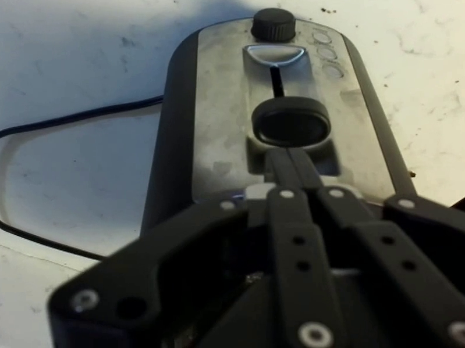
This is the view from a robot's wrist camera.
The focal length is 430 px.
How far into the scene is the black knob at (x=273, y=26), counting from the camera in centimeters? approx. 26.6 cm
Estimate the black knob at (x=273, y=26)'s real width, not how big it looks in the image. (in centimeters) approx. 2.7 cm
